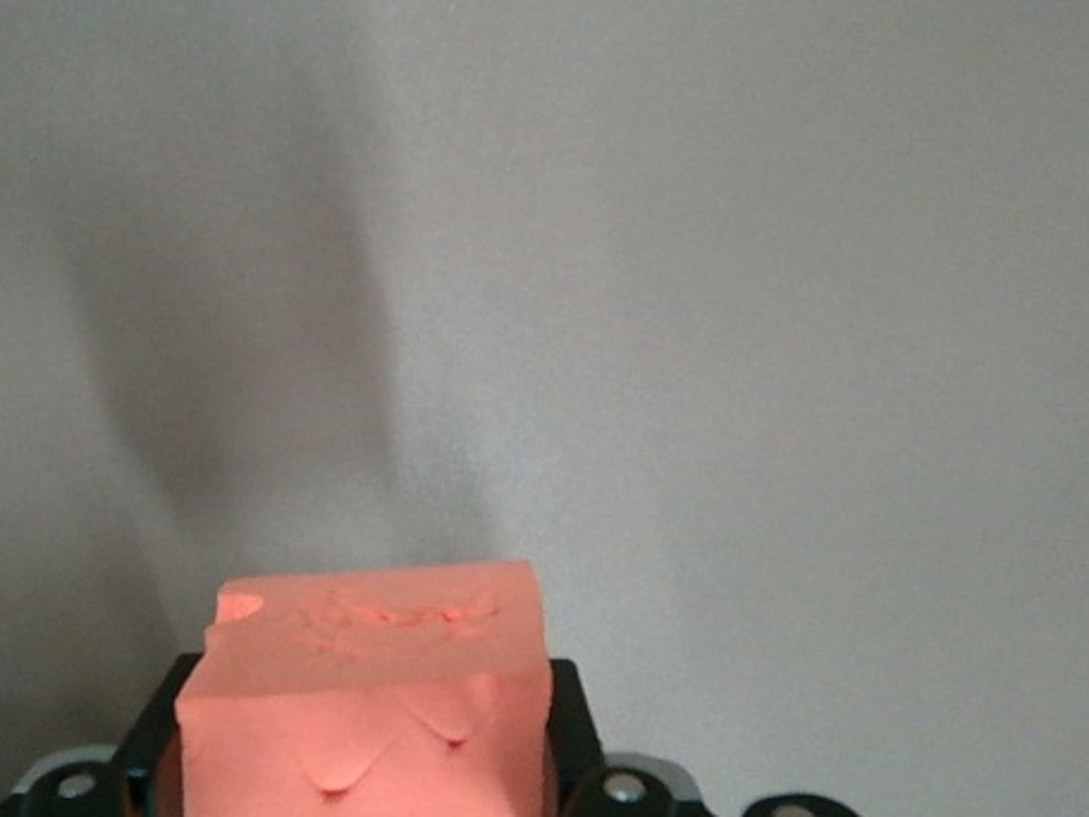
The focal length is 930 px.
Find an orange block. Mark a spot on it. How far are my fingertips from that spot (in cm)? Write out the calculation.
Where the fingertips would meet: at (374, 745), depth ≈ 16.4 cm
Orange block: at (359, 708), depth ≈ 12.9 cm
Ahead = object depth - fingertip depth = 12.9 - 16.4 = -3.5 cm
Right of the fingertips ≈ 0.0 cm
Down from the fingertips ≈ -1.8 cm
Distance = √(ahead² + right² + down²) = √((-3.5)² + 0.0² + (-1.8)²) = 3.9 cm
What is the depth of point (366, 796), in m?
0.130
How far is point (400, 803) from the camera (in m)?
0.131
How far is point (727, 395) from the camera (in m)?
0.286
